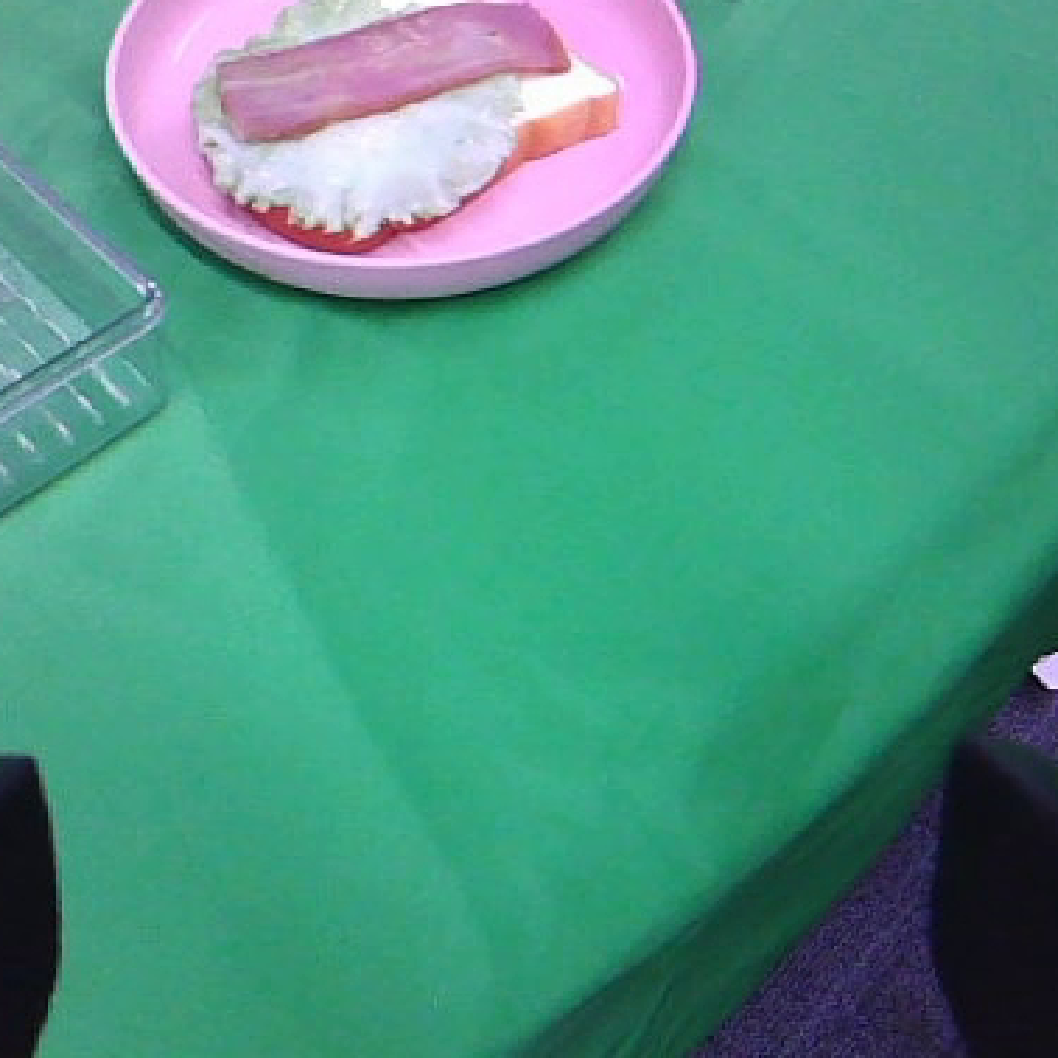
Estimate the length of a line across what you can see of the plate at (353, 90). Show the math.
Real size ≈ 20.7 cm
Opposite edges: (107, 90), (695, 90)
Size in pixels = 695 - 107 = 588 px
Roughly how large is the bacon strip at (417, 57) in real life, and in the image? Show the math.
Real size ≈ 12.5 cm
Opposite edges: (221, 106), (550, 25)
Size in pixels = √((550 - 221)² + (106 - 25)²) = 339 px
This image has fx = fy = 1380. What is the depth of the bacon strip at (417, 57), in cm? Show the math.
Depth = focal length · real size / size in pixels = 1380 · 12.5 / 339 = 50.9 cm
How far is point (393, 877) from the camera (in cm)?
35.9
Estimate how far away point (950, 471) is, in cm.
43.6
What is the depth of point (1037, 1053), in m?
0.103
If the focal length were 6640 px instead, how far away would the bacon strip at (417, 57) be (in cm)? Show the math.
Depth = focal length · real size / size in pixels = 6640 · 12.5 / 339 = 244.8 cm
